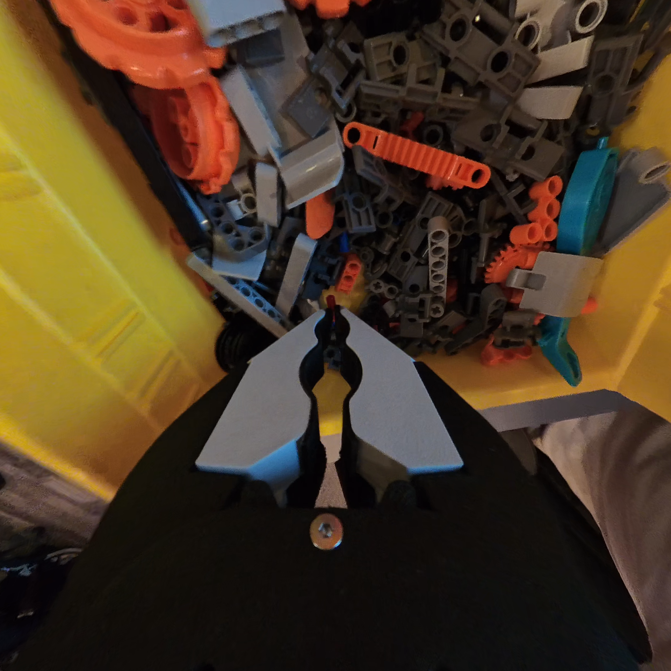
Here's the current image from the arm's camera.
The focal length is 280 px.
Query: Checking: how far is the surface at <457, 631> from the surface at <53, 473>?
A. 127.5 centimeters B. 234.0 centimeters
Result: B
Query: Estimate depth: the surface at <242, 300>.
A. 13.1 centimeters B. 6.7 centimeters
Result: A
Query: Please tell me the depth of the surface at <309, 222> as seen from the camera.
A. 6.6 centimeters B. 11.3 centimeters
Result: B
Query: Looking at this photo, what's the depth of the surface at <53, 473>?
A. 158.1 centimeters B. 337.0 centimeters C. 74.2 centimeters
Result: A
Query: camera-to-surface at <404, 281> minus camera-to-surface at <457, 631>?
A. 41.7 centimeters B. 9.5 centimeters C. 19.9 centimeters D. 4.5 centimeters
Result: B
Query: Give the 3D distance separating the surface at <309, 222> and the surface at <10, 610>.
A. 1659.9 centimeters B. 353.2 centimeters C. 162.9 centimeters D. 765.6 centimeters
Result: B
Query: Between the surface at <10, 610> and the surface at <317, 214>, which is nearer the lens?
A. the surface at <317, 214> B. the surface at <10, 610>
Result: A
